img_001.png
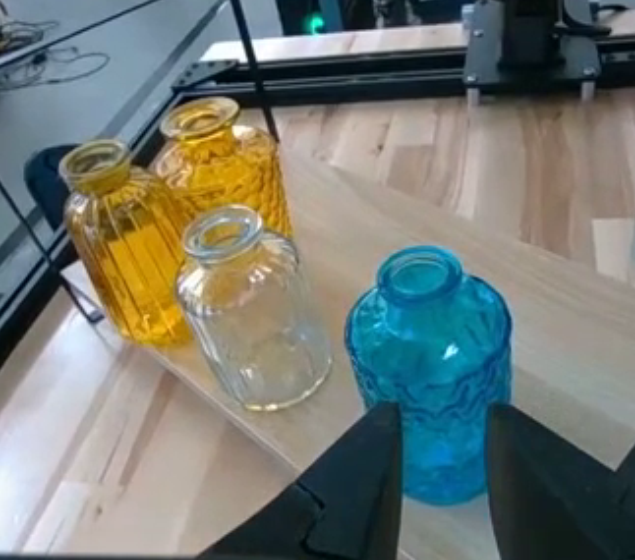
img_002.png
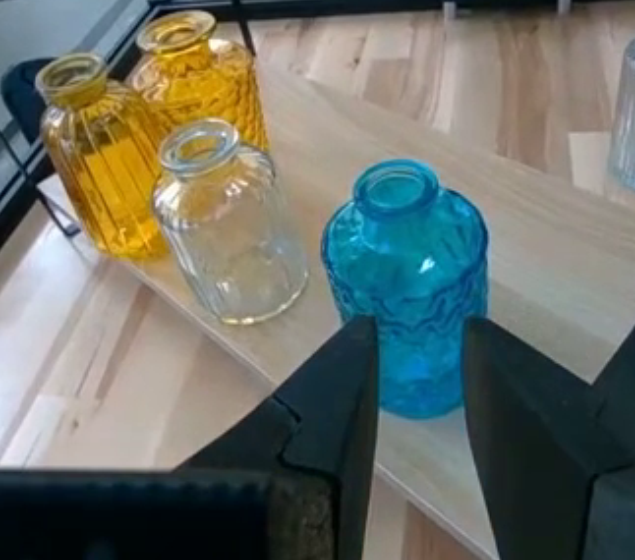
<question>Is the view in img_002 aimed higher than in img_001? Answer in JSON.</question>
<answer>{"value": "no"}</answer>
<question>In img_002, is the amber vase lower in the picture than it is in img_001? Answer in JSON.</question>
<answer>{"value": "no"}</answer>
